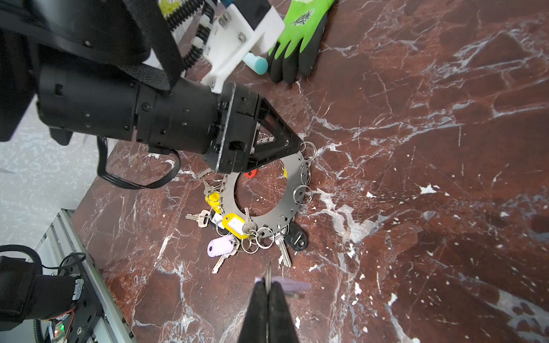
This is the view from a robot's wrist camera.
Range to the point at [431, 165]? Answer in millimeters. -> I'd estimate 219 mm.
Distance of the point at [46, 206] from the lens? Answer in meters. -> Maybe 0.562 m.
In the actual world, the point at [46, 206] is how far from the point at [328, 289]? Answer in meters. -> approx 0.769 m
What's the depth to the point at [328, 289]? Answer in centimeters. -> Somewhere near 21.7 cm.
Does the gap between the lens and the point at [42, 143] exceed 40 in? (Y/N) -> N
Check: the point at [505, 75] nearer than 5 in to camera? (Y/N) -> N
